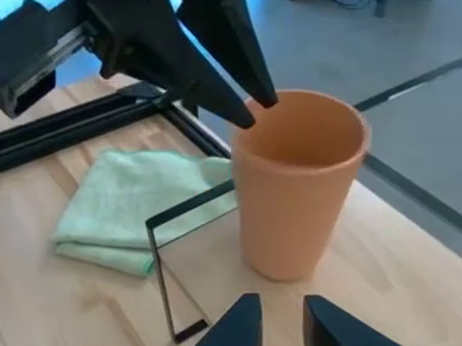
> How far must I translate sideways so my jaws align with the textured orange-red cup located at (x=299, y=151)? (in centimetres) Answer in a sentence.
Measured left/right from the fingertips, the textured orange-red cup located at (x=299, y=151) sits 2.3 centimetres right.
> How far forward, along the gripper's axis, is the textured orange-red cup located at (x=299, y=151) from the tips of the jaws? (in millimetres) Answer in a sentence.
Along where the gripper points, the separation between its tips and the textured orange-red cup located at (x=299, y=151) is 215 millimetres.
